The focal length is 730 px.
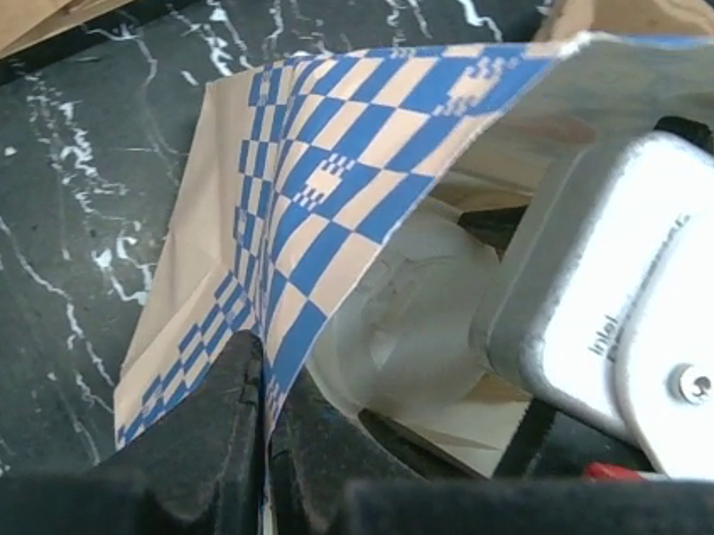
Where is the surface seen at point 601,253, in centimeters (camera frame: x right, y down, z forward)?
(3.3, -0.2, 10.5)

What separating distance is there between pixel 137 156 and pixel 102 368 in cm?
11.4

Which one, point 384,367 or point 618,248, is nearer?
point 618,248

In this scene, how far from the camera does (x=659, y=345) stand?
0.339 feet

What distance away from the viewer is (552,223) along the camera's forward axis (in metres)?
0.113

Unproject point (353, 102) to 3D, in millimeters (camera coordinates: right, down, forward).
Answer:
(-1, -28, 122)

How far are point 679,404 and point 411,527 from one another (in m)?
0.083

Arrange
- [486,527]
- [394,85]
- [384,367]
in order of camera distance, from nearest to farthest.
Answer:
1. [486,527]
2. [394,85]
3. [384,367]

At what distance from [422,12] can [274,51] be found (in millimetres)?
92

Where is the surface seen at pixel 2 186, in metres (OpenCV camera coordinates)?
(-0.183, -0.042, 0.358)

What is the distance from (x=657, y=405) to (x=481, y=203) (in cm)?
16.8

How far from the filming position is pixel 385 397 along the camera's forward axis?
0.892ft

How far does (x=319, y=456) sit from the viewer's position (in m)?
0.084

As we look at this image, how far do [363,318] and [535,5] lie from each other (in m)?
0.276

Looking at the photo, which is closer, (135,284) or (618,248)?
(618,248)

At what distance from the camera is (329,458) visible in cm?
8.4

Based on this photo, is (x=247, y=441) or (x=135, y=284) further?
(x=135, y=284)

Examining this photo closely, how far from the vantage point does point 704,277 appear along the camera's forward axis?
0.106 meters

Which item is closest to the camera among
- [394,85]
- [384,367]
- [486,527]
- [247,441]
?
[486,527]

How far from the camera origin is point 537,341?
0.333 ft

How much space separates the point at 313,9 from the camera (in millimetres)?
411

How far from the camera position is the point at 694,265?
10.5 centimetres

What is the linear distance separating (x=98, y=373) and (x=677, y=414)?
32.0 cm
